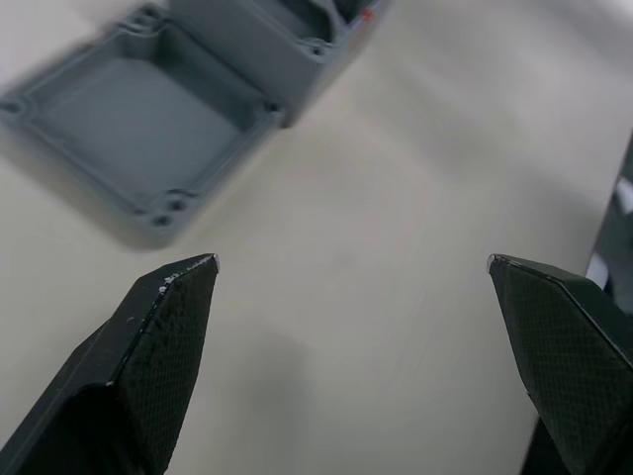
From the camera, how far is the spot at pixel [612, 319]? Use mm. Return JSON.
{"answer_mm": 64}
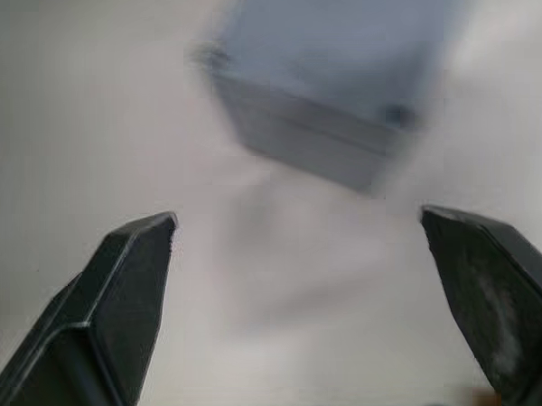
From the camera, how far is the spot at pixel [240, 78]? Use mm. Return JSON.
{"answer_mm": 108}
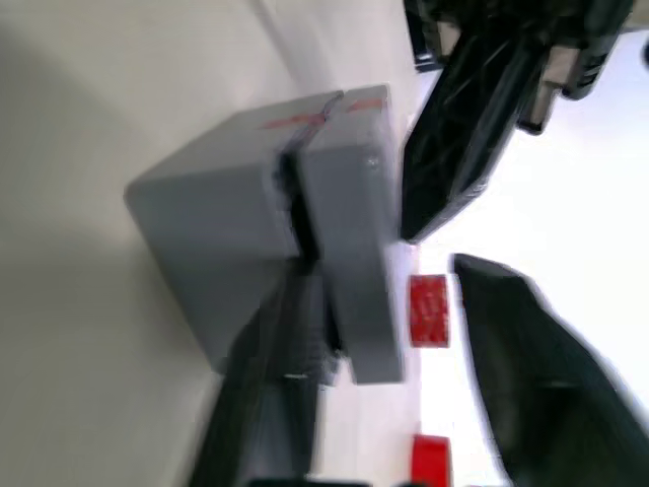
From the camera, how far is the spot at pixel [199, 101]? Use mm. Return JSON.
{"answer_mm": 120}
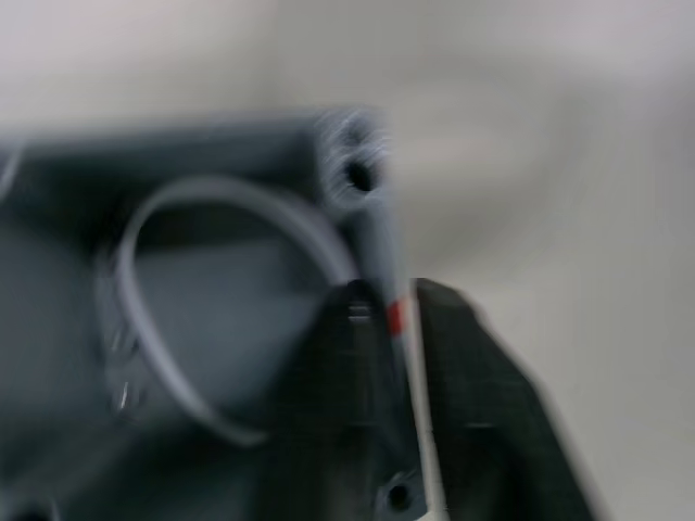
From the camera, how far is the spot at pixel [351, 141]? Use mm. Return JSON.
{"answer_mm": 79}
